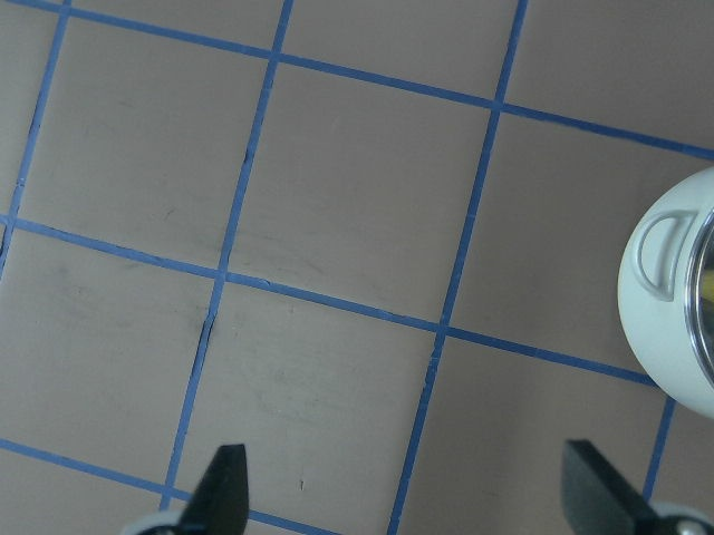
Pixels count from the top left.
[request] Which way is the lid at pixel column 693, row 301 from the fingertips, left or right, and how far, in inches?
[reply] 9.6 in to the right
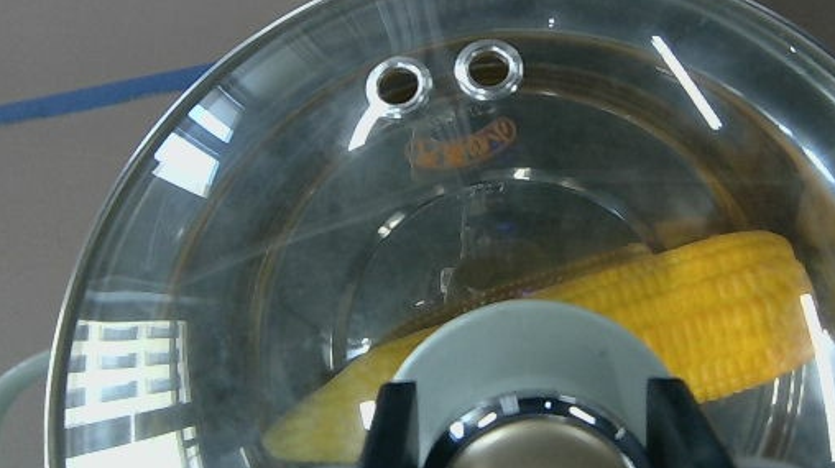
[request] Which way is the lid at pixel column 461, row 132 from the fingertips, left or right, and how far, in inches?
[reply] 0.7 in to the left
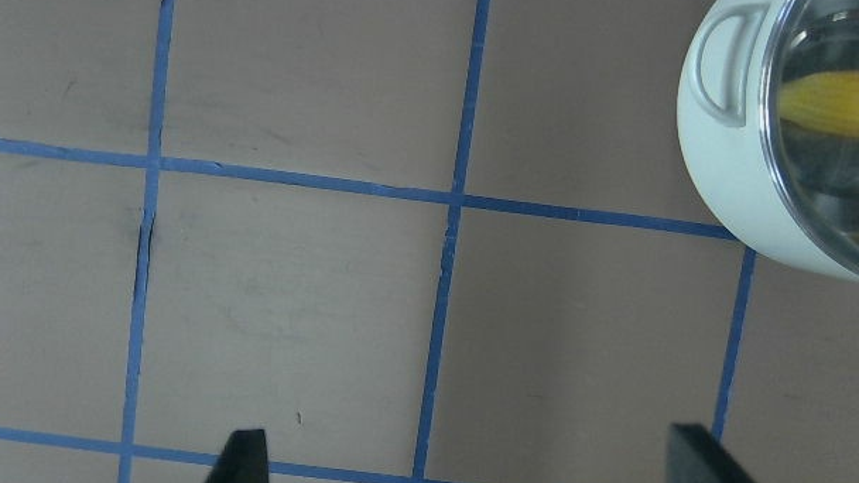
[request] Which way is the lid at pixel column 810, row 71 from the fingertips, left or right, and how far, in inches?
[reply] 10.4 in to the right
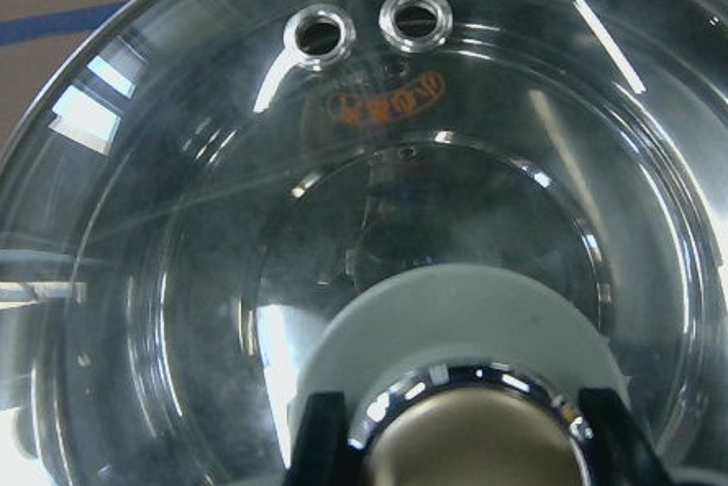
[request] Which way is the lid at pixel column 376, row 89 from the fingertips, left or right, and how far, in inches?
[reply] 0.8 in to the left
